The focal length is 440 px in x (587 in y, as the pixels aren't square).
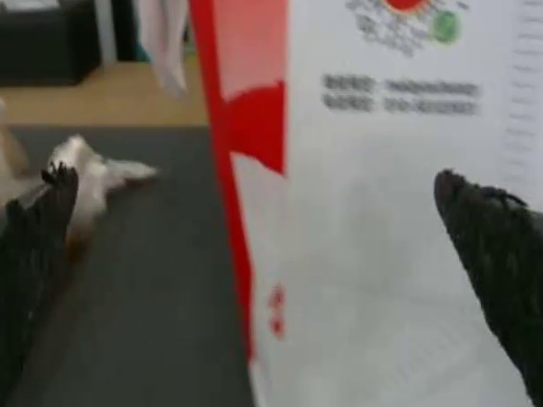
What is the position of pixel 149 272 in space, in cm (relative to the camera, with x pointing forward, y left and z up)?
(36.7, 10.6, -4.4)

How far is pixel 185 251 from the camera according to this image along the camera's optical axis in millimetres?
389

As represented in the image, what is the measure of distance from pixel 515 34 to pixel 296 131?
0.082 meters

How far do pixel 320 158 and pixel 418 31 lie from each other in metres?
0.052

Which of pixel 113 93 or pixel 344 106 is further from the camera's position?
pixel 113 93

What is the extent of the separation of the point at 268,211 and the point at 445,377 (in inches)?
3.74

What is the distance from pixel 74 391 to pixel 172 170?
0.249 m

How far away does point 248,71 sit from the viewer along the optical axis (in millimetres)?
195

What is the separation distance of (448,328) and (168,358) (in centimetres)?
18.5

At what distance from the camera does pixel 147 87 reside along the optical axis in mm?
704

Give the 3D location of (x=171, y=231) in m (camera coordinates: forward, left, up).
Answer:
(0.409, 0.096, -0.020)

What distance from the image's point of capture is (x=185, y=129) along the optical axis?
0.577m

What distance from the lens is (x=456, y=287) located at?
0.629 feet

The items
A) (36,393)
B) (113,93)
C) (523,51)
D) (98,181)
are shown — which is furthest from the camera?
(113,93)

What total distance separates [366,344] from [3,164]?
1.285 ft

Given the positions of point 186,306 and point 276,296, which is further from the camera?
point 186,306

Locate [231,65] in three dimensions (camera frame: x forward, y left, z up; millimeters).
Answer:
(204, 19, 49)

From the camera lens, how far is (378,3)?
0.548 ft

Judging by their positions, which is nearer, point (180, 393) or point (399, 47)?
point (399, 47)

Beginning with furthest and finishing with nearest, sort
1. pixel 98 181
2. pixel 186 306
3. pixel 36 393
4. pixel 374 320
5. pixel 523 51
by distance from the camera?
pixel 98 181 > pixel 186 306 > pixel 36 393 > pixel 374 320 > pixel 523 51

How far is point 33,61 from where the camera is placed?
2.319 feet

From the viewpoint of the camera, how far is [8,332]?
83 millimetres

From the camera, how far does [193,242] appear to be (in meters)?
0.398
